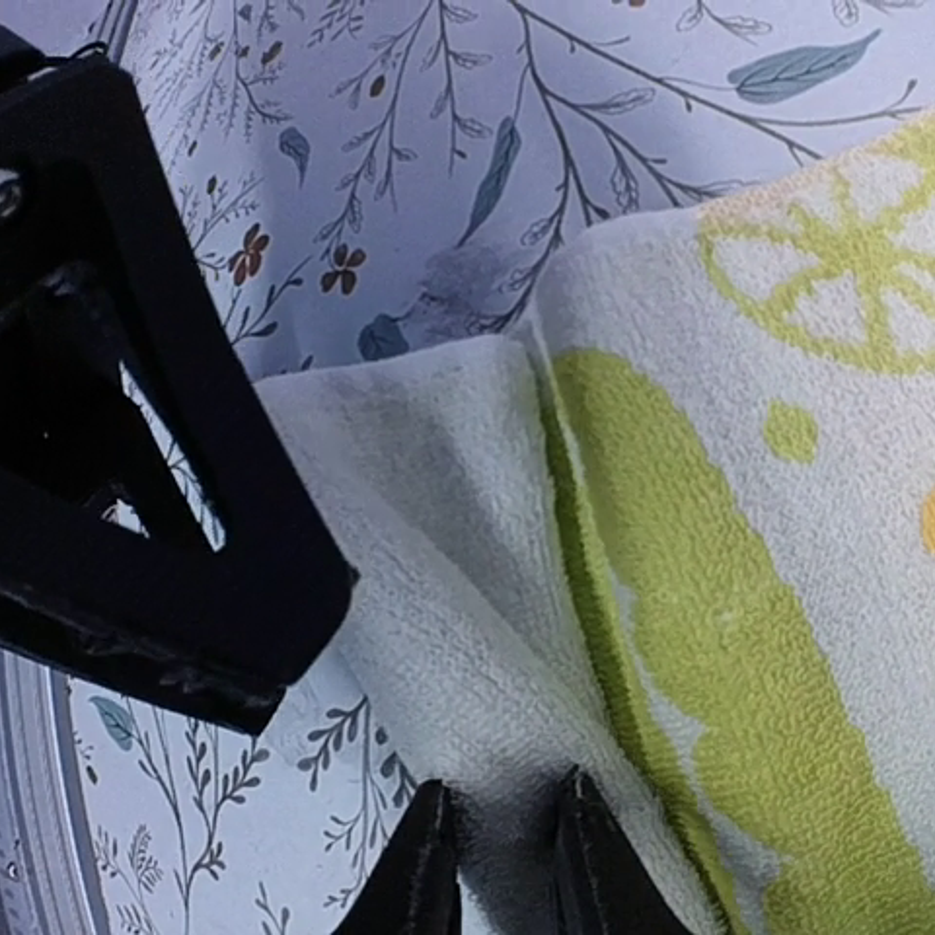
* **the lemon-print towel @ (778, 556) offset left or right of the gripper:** right: 3.8 cm
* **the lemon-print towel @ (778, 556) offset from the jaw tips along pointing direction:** 1.1 cm
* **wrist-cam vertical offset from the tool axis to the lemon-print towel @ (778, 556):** up: 3.8 cm
